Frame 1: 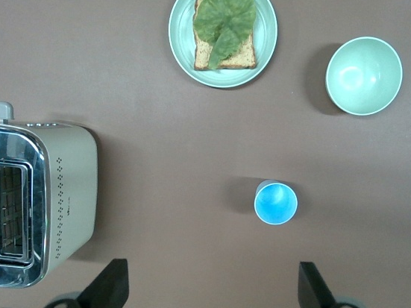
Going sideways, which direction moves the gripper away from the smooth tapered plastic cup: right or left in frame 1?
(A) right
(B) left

(B)

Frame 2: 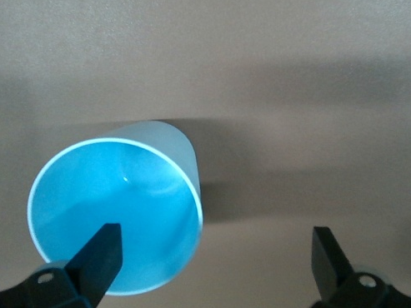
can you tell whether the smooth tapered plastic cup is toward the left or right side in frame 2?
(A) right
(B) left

(B)

